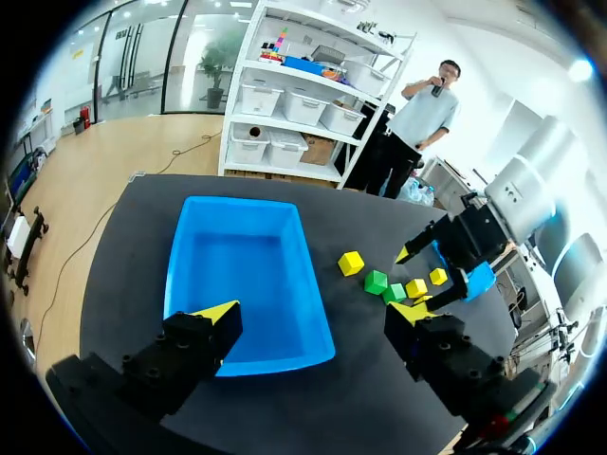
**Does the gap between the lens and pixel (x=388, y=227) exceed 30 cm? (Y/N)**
Y

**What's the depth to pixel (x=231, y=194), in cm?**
37.4 cm

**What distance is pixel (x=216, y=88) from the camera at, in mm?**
2106 mm

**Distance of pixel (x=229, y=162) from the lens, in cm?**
140.7 cm

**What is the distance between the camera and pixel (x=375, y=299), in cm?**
32.9 cm

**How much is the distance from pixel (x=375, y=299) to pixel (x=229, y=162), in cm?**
147.6 cm

